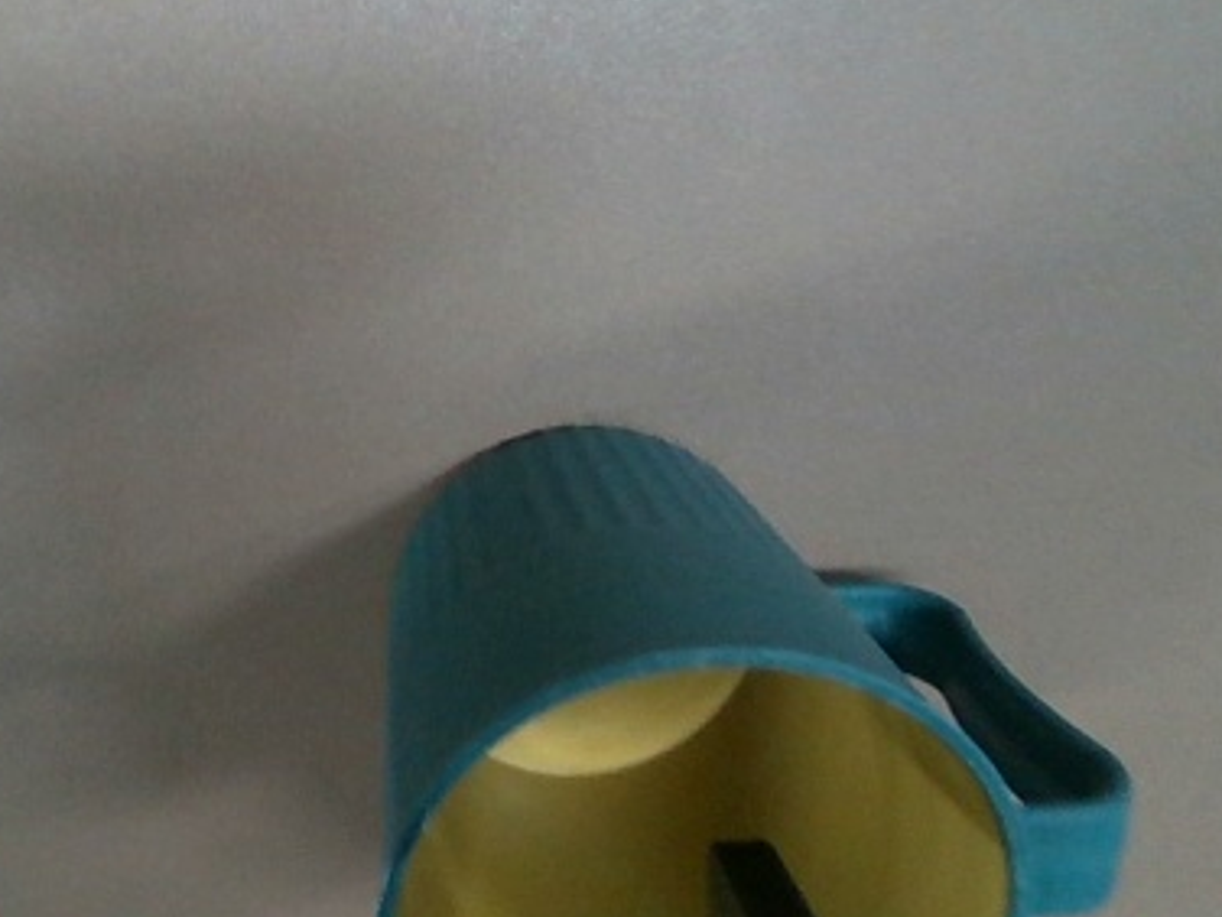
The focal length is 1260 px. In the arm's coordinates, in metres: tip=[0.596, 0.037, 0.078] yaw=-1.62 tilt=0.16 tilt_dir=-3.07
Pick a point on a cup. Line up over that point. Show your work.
Cup: at (680, 791)
Where the gripper would land: (357, 600)
Offset right in the picture ≈ 0.062 m
Offset up in the picture ≈ -0.035 m
Picture right, in the arm's axes = (cos(yaw), sin(yaw)) = (cos(-1.62), sin(-1.62)) = (-0.049, -0.999)
Picture up, in the arm's axes = (-sin(yaw), cos(yaw)) = (0.999, -0.049)
Move = offset right × picture right + offset up × picture up = 0.062 × (-0.049, -0.999) + (-0.035) × (0.999, -0.049) = (-0.038, -0.060) m
Target = tip + move = (0.596, 0.037) + (-0.038, -0.060) = (0.558, -0.023) m
Length of the move = √((-0.038)² + (-0.060)²) = 0.071 m
Lined up already (within 0.02 m)? 0.071 ≥ 0.02, so no
